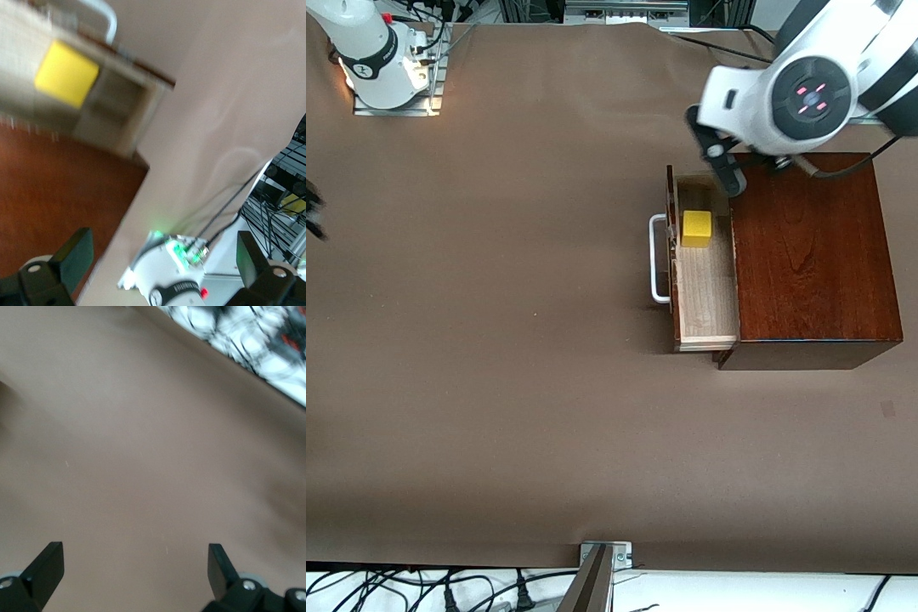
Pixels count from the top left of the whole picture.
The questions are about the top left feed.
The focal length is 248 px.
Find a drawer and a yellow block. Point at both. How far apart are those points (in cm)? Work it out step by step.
Drawer: at (18, 73), depth ≈ 36.4 cm
Yellow block: at (66, 74), depth ≈ 25.5 cm
Gap across the image ≈ 12.6 cm
Depth gap = 36.4 − 25.5 = 10.9 cm
Straight-line distance = √(gap across the image² + depth gap²) = √(12.6² + 10.9²) = 16.7 cm
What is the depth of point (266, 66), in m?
0.585
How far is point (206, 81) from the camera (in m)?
0.529
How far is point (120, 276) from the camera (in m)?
0.649
